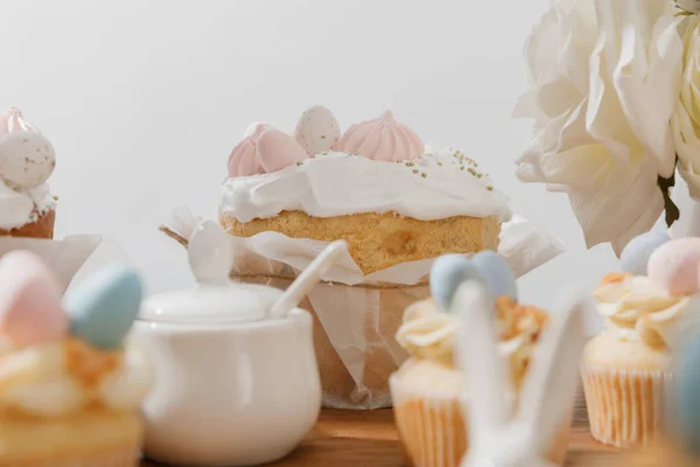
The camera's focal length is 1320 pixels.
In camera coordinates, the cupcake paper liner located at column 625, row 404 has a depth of 0.662 m.
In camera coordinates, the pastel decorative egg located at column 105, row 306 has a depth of 0.551 m.
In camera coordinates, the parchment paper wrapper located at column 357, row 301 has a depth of 0.755 m.
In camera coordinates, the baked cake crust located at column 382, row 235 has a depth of 0.746 m.
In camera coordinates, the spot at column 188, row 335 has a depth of 0.623 m.
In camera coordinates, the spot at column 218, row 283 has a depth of 0.654 m.
